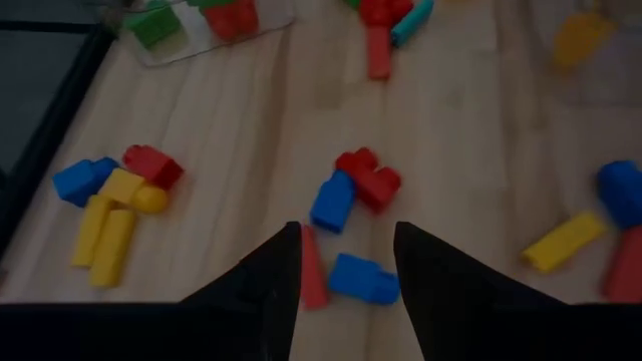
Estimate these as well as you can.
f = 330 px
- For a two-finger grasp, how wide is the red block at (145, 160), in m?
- 0.030 metres
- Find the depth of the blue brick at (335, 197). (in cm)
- 30.7 centimetres
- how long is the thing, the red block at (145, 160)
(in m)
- 0.062 metres
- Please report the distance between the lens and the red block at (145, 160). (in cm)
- 34.0 centimetres
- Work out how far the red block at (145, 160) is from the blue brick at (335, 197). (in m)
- 0.204 metres
